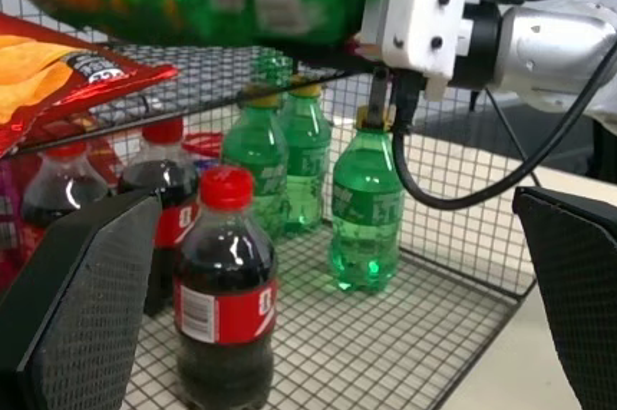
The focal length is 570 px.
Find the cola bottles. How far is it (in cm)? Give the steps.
Pixel: (218, 291)
Endpoints: (174, 296), (276, 296)
Size in the image = 276 - 174 = 102 px
Real size ≈ 5.7 cm
Distance = focal length × real size / size in the image = 570 × 5.7 / 102 = 31.9 cm
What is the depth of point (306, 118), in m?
0.511
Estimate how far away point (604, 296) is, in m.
0.075
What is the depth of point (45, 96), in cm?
18.7
